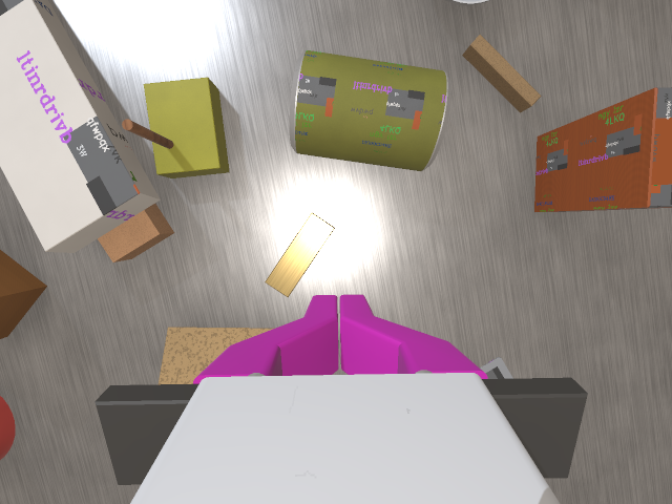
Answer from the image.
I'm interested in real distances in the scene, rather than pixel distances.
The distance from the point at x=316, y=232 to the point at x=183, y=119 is 5.6 inches.
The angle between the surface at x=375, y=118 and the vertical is 70 degrees.
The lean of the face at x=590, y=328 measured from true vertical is 90 degrees.
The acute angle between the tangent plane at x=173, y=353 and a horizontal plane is 24 degrees.
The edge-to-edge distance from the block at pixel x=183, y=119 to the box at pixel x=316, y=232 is 3.2 inches.
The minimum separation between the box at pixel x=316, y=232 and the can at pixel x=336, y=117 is 1.8 inches.
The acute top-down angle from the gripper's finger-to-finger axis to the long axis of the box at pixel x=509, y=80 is 43 degrees.
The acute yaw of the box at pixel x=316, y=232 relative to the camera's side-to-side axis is 56 degrees.
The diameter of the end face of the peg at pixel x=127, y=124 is 0.3 inches.
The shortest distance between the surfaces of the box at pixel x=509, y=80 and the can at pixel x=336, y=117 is 1.8 inches.
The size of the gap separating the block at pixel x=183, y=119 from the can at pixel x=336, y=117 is 2.4 inches.
